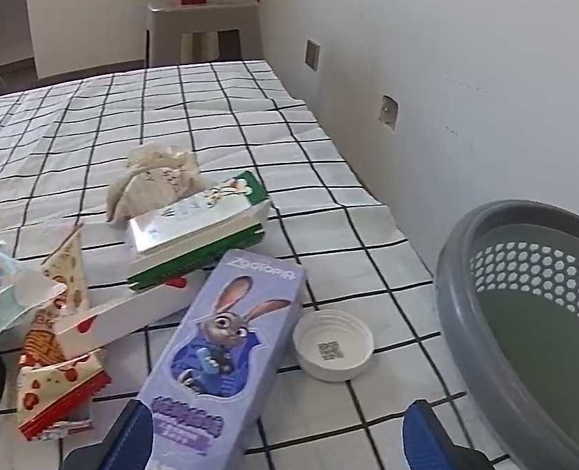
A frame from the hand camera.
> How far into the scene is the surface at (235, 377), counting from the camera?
6.3 inches.
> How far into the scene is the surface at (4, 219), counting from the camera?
10.9 inches.
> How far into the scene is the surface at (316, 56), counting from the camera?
49.2 inches.
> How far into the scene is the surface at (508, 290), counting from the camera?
14.1 inches.
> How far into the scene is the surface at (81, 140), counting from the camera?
15.0 inches.
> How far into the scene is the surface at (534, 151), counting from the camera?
21.6 inches.
